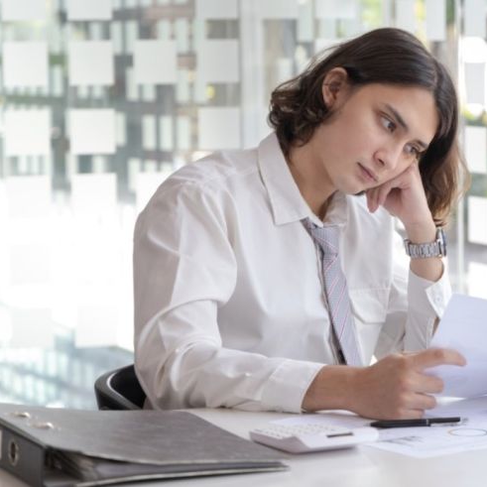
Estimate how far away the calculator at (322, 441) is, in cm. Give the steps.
Endpoints: (249, 437), (378, 437)
Actual size ≈ 17.5 cm
Apparent size = 378 - 249 = 129 px
Focal length ≈ 1250 px
Depth = focal length · actual size / apparent size = 1250 · 17.5 / 129 = 169.6 cm
